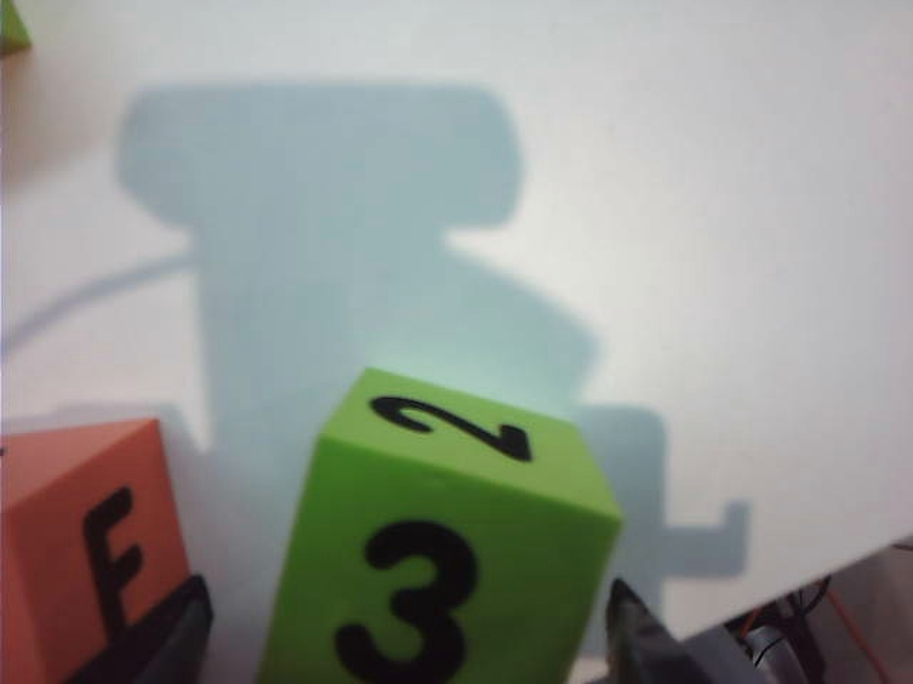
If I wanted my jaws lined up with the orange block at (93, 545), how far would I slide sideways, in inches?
2 inches left.
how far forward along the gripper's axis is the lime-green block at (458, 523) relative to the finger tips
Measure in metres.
0.01 metres.
